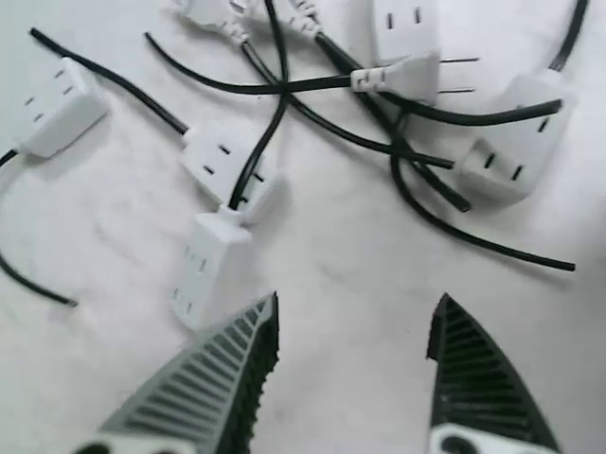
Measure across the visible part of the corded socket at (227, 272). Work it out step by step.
Real span ≈ 3.6 cm
Edge pixels: (182, 260), (259, 281)
Span in the image = sqrt((259 - 182)^2 + (281 - 260)^2) = 80 px
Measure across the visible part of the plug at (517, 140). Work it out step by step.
Real span ≈ 5.6 cm
Edge pixels: (488, 197), (554, 71)
Span in the image = sqrt((554 - 488)^2 + (197 - 71)^2) = 142 px
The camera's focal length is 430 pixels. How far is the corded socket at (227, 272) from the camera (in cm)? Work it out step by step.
Depth = focal length * real span / span in the image = 430 * 3.6 / 80 = 19.4 cm
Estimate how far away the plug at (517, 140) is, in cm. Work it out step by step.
Depth = focal length * real span / span in the image = 430 * 5.6 / 142 = 17.0 cm
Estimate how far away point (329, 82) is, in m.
0.18
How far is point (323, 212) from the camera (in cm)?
19.1
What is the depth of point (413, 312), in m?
0.19
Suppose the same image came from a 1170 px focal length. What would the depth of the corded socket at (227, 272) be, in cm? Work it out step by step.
Depth = focal length * real span / span in the image = 1170 * 3.6 / 80 = 52.6 cm
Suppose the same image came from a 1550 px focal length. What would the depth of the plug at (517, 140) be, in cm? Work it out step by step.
Depth = focal length * real span / span in the image = 1550 * 5.6 / 142 = 61.1 cm
